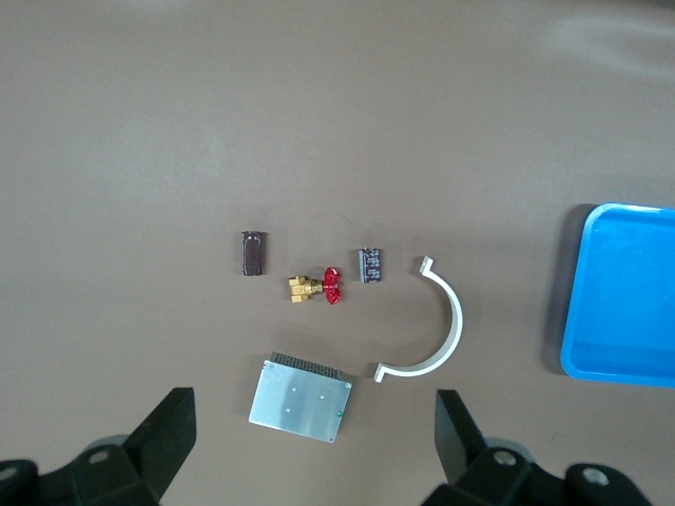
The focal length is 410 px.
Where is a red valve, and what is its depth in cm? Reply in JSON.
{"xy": [331, 276], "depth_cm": 56.7}
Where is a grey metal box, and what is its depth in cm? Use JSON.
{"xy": [301, 394], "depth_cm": 58.6}
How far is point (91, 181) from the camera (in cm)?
57.6
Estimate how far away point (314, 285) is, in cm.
58.2
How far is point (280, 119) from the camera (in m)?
0.57
